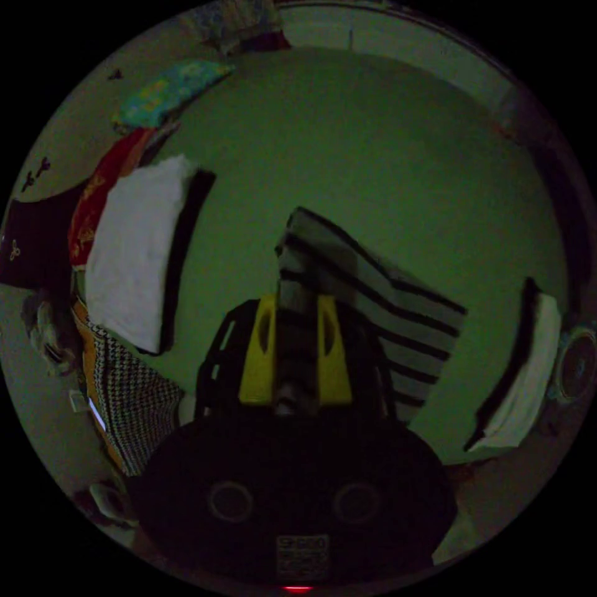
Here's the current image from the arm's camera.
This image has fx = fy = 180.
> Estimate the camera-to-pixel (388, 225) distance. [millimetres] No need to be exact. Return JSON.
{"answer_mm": 268}
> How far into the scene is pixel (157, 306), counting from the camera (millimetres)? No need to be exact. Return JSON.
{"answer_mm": 274}
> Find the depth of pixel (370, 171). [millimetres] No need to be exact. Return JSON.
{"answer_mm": 272}
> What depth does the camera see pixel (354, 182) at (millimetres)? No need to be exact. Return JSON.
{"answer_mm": 275}
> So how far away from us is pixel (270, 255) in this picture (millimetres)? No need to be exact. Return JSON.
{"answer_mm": 290}
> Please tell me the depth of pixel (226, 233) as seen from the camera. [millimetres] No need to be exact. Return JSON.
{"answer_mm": 301}
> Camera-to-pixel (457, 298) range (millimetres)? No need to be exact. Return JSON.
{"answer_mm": 250}
